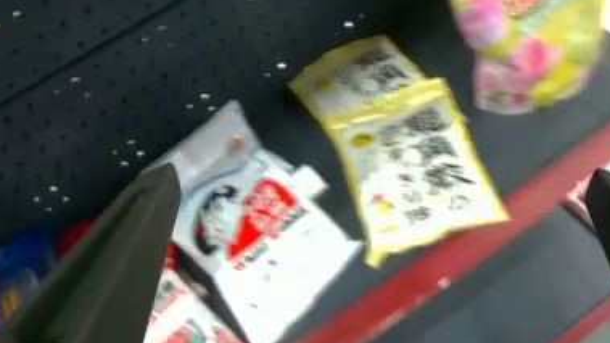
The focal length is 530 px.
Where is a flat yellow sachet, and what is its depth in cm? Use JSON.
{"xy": [420, 166], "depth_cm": 52.3}
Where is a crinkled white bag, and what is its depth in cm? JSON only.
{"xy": [261, 224], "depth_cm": 50.9}
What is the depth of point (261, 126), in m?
0.631
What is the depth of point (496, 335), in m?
0.838
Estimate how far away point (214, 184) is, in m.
0.534
